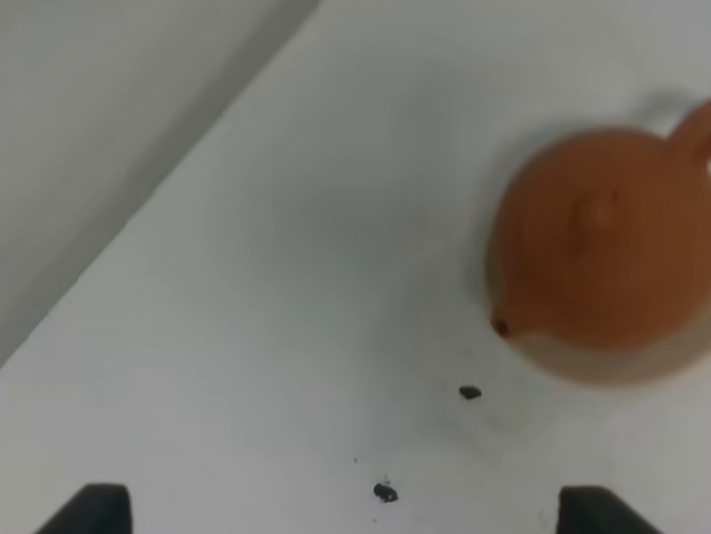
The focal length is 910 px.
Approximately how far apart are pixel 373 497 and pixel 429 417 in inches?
1.75

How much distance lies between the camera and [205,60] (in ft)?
1.702

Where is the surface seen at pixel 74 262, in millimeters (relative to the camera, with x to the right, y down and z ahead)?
(-167, -3, 539)

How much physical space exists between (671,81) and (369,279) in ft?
0.531

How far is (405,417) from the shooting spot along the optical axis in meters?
0.419

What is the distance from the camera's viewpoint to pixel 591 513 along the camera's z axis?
0.108 meters

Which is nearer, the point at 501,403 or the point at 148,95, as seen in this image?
the point at 501,403

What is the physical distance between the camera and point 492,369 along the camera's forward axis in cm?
41.1

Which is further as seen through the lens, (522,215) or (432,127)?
(432,127)

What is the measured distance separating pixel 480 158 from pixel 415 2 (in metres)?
0.094

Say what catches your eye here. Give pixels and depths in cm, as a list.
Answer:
- brown teapot [612, 238]: 33.4 cm

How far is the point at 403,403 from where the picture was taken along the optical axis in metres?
0.421

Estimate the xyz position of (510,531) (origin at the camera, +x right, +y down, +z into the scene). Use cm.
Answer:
(6.5, 11.2, 39.0)

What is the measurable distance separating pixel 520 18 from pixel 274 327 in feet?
0.630

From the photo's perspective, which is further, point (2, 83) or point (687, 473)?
point (2, 83)

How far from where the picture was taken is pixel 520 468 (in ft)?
1.297

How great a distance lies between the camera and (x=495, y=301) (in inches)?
16.46

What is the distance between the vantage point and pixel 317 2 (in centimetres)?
49.9
